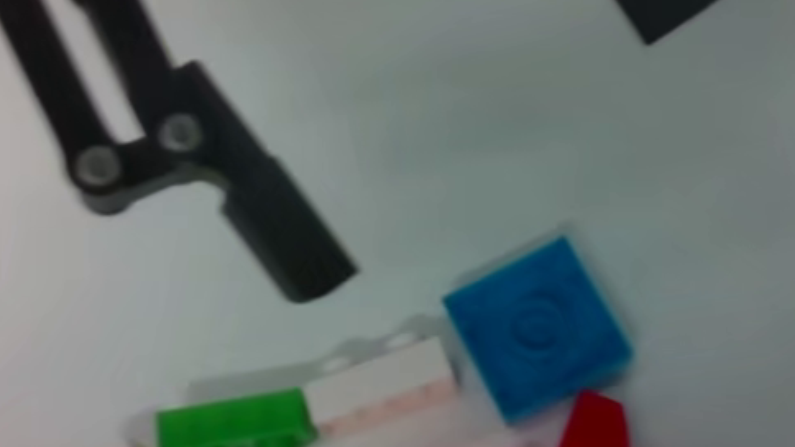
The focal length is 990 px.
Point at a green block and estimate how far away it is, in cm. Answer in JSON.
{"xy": [266, 426], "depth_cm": 21.3}
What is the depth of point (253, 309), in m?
0.24
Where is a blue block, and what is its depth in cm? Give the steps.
Position in the image: (534, 321)
Edges: (505, 266), (572, 392)
Span in the image = sqrt((572 - 505)**2 + (392 - 266)**2) = 143 px
True span ~ 3.2 cm
Distance = focal length * true span / span in the image = 990 * 3.2 / 143 = 22.2 cm
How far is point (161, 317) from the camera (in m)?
0.24
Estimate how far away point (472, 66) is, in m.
0.26
